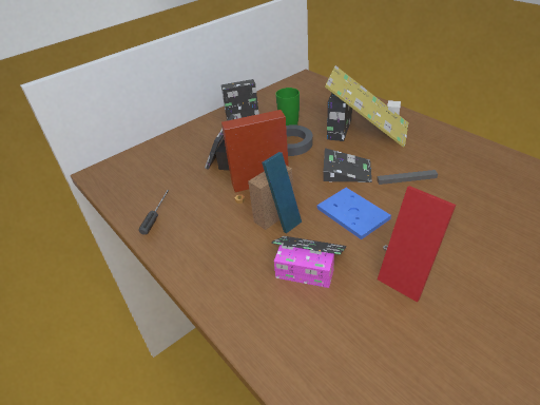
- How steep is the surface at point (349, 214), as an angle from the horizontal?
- Approximately 7 deg.
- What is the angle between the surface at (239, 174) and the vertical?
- Approximately 0 deg.
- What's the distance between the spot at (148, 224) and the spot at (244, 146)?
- Approximately 26.3 cm.
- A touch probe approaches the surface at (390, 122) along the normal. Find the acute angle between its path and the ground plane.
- Approximately 54 deg.
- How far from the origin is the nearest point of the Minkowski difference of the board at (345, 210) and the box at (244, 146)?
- Approximately 12.1 cm.
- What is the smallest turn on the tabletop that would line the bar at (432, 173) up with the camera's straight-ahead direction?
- Approximately 89 deg.
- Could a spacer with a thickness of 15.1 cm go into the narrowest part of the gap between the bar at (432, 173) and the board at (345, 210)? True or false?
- False.
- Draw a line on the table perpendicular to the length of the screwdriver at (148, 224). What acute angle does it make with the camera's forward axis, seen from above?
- Approximately 78 deg.
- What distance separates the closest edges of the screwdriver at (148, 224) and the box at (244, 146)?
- Approximately 14.7 cm.
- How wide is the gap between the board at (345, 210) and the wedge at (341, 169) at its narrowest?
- Approximately 3.3 cm.
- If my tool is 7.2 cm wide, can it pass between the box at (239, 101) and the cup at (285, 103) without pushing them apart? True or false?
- False.
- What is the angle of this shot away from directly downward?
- Approximately 50 deg.
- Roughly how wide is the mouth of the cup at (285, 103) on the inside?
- Approximately 5.9 cm.
